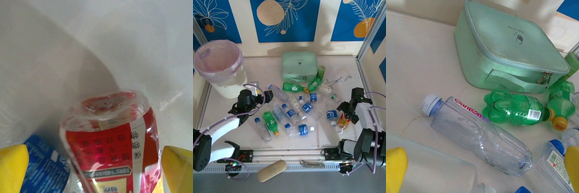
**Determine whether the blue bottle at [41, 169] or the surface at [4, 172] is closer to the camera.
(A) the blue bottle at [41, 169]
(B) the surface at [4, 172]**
(B)

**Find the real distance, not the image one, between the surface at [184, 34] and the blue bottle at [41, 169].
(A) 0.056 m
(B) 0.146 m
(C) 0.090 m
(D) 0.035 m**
(B)

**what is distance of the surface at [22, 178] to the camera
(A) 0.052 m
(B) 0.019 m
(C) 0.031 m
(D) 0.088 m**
(D)

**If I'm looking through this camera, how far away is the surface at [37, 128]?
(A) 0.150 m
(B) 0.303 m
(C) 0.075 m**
(A)

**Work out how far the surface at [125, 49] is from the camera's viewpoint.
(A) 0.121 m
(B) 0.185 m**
(A)

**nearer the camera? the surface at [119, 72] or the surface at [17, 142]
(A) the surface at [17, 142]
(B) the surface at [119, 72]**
(B)

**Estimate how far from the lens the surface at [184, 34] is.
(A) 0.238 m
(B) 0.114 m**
(B)

